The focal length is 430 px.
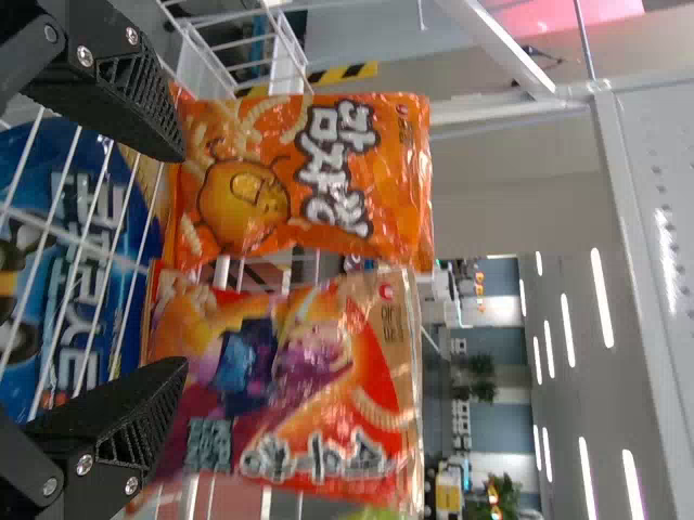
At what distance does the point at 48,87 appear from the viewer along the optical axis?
113mm

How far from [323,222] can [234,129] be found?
0.103 metres

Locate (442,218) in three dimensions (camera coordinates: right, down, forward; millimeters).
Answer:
(386, -167, 1817)

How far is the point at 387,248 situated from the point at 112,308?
0.711 feet

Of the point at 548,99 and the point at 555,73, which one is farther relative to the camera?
the point at 555,73

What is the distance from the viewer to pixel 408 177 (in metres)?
0.359

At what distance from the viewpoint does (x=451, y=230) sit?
1919mm

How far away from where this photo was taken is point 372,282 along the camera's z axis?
1.016 feet

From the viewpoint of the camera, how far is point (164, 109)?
143 mm

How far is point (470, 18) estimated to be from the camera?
0.302m

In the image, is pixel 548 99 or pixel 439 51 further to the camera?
pixel 439 51

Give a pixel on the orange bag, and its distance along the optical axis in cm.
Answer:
(260, 173), 33.0 cm

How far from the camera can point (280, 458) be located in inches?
10.36

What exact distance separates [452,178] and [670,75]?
1276 mm

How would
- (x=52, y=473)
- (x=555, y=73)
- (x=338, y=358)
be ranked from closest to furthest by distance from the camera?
(x=52, y=473)
(x=338, y=358)
(x=555, y=73)

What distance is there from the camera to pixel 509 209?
171.4 cm

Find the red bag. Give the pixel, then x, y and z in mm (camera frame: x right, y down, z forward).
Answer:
(293, 379), at (-37, 78, 271)

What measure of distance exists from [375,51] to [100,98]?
78.87 inches

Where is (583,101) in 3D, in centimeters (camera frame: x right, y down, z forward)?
(20.2, -13.7, 36.9)
